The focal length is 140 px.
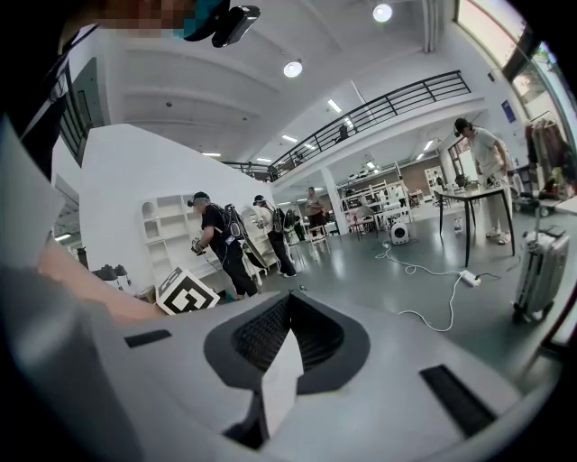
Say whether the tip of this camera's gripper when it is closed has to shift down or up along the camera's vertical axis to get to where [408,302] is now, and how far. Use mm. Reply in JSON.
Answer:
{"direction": "down", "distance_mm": 609}

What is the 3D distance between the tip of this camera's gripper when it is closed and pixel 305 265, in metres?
2.801

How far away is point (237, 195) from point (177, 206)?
122.1 centimetres

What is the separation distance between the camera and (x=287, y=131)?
623.6cm

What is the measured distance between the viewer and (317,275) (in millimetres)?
2146

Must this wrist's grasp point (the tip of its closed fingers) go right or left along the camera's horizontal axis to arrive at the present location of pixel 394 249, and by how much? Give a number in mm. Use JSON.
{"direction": "right", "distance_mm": 1758}

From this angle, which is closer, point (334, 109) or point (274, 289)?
point (274, 289)

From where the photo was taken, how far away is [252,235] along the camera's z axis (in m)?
2.735

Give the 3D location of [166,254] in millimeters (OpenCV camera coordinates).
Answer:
(-1815, 380, 1543)

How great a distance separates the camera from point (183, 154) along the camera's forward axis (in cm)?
199.9

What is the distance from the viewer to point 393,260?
5.508 ft

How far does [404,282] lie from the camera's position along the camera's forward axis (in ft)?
3.784

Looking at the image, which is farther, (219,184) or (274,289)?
(219,184)

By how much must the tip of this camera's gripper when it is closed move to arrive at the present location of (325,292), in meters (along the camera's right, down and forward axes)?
(0.430, 0.772, 1.497)

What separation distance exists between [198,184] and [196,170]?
29.4cm

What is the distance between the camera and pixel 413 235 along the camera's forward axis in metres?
2.193

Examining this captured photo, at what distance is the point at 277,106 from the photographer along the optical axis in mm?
4643

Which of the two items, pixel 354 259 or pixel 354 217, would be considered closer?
pixel 354 259

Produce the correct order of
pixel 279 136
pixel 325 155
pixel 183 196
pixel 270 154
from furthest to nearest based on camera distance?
pixel 270 154 → pixel 279 136 → pixel 325 155 → pixel 183 196

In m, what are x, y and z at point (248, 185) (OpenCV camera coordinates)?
(-1.012, -0.992, 3.027)

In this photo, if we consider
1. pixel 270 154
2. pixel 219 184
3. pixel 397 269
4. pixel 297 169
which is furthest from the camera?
pixel 270 154

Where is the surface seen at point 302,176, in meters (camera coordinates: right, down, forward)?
(0.405, -1.917, 4.881)

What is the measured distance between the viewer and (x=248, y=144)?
647.9 centimetres

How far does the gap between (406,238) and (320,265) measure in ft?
5.340

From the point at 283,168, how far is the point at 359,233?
442.8 cm

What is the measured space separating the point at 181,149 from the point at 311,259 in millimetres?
3594

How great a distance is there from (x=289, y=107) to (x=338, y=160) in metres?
3.219
